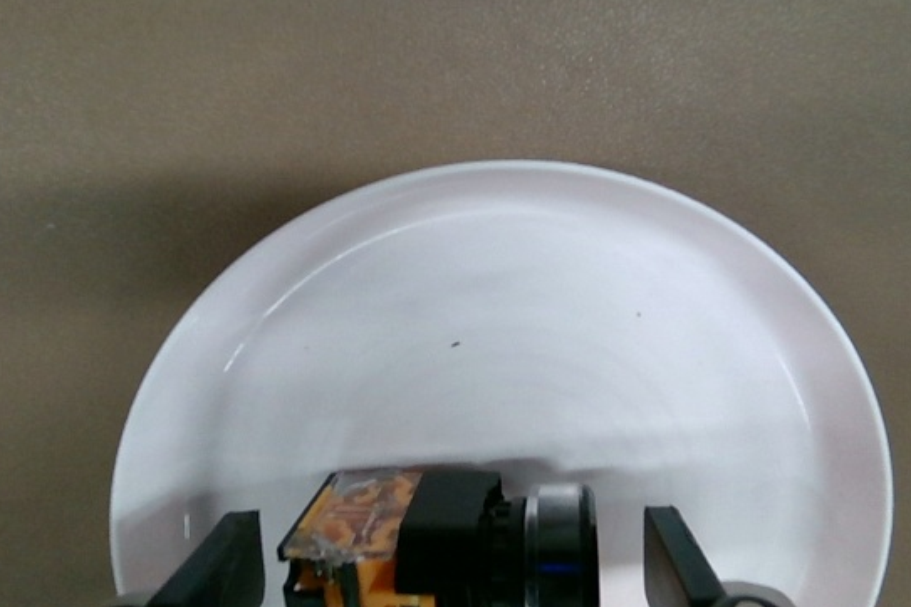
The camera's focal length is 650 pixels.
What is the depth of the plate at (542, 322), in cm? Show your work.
Actual span ≈ 17.2 cm
Edge pixels: (119, 451), (869, 379)
Span in the image = √((869 - 119)² + (451 - 379)²) = 753 px
Distance from the camera = focal length · actual span / span in the image = 650 · 17.2 / 753 = 14.8 cm
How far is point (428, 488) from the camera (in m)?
0.152
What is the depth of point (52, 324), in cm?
15.8
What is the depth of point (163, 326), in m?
0.159
